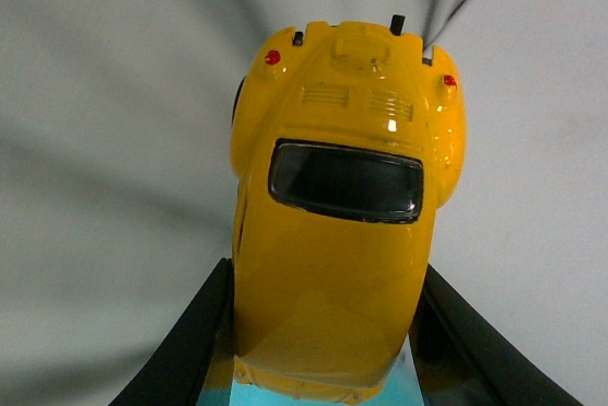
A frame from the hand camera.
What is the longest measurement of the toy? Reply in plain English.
Probably 0.075 meters.

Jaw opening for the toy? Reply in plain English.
Maybe 0.034 meters.

